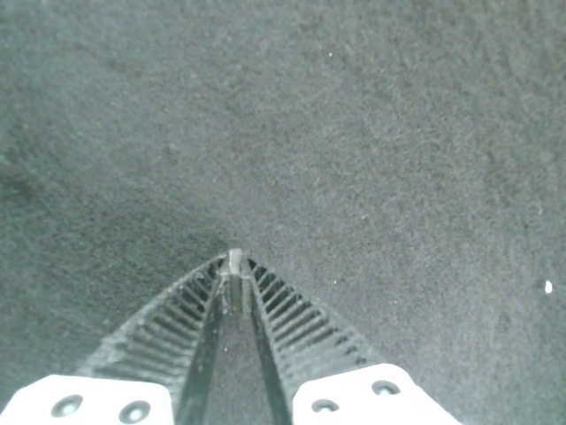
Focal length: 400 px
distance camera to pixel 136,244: 12.4 cm
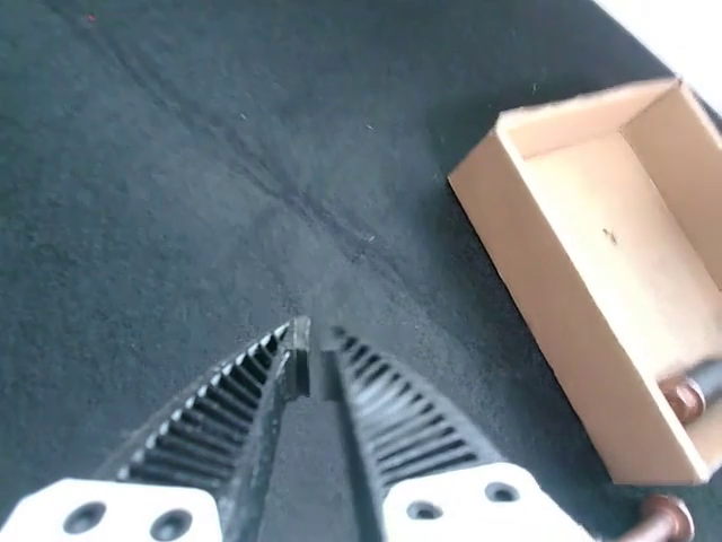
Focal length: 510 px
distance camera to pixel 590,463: 20.4 cm
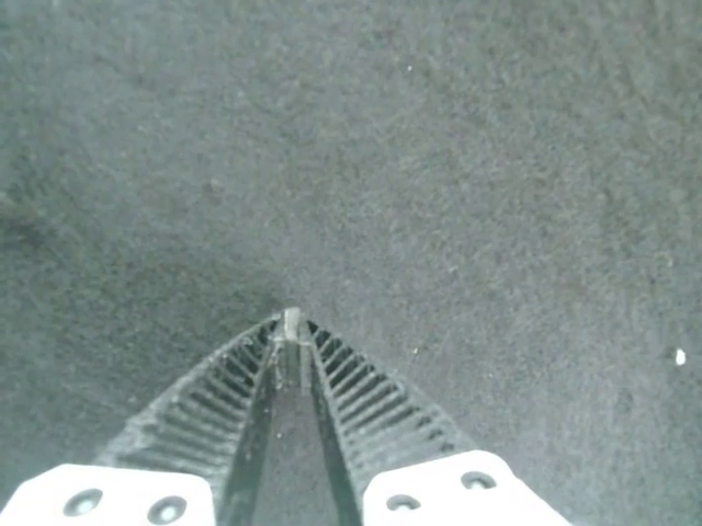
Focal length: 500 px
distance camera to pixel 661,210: 13.7 cm
